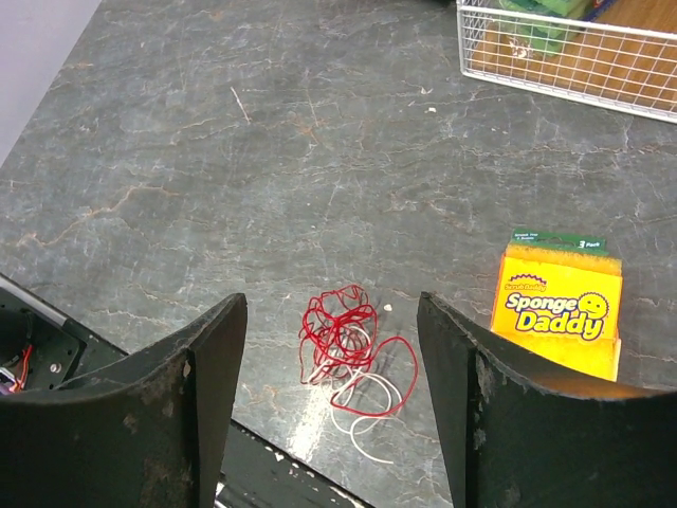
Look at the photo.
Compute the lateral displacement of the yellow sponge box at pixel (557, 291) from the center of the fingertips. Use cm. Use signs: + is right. 14.5
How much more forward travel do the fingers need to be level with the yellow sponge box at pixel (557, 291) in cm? 6.7
